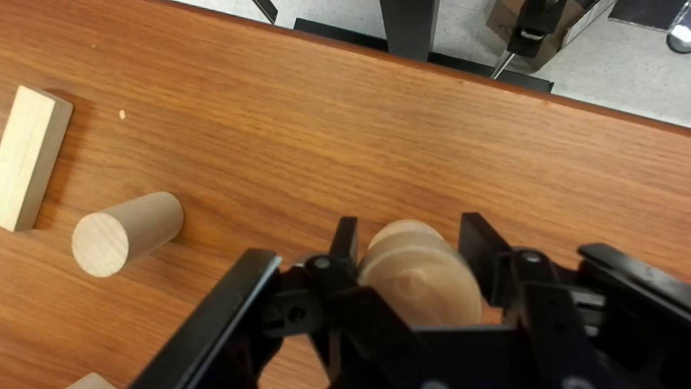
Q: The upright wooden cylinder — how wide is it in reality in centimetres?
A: 3.0 cm, roughly.
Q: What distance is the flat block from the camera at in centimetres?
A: The camera is 25.7 cm from the flat block.
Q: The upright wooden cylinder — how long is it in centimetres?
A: About 6.7 cm.
